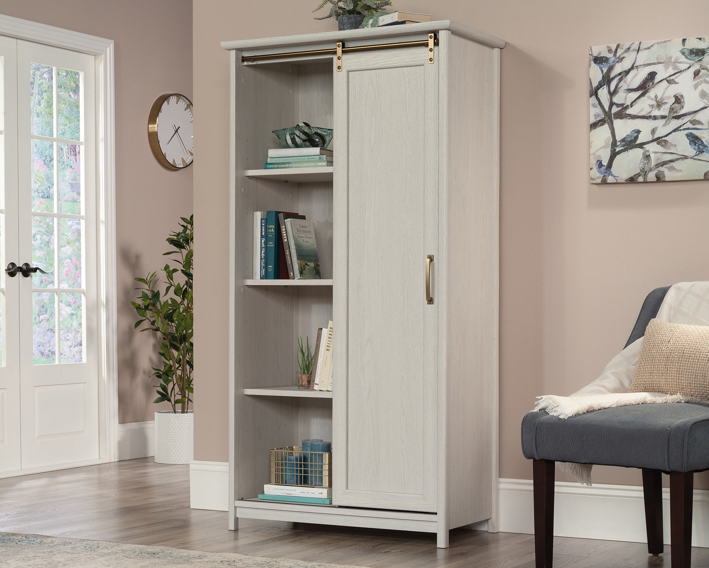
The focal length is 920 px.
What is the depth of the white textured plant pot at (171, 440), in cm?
501.6
